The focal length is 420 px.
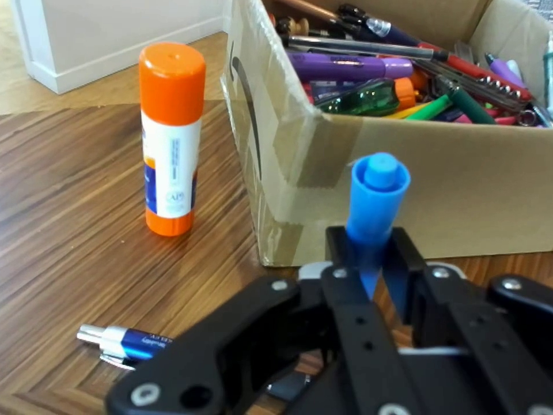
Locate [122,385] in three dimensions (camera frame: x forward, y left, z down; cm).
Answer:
(8.5, 3.1, 3.5)

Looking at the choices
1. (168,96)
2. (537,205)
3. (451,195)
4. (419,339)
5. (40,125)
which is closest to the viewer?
(419,339)

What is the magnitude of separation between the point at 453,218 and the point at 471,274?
57 mm

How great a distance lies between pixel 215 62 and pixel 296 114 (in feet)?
7.820

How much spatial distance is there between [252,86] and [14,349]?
0.173 m

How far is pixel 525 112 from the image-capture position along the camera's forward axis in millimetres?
301

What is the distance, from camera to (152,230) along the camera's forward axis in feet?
0.792

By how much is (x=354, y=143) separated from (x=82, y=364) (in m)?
0.152

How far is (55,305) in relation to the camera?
0.203m

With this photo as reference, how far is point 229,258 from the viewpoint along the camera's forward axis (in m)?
0.241

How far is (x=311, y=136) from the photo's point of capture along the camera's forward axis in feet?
0.559

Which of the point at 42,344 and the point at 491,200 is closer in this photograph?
the point at 42,344

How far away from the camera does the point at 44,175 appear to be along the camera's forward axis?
256 mm

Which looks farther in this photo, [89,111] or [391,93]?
[89,111]

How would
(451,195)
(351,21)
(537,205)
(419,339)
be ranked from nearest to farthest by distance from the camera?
(419,339), (451,195), (537,205), (351,21)

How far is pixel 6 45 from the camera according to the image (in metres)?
2.076

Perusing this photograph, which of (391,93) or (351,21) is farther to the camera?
(351,21)

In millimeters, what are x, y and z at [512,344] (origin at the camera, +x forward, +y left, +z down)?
(88, -50, 29)

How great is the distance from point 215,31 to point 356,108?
8.914 ft

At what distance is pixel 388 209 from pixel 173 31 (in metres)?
2.542

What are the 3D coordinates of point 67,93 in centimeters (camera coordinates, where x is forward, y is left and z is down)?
(194.2, 94.3, -51.6)

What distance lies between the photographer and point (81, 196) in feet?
0.821

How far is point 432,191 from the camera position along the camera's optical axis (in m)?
0.214
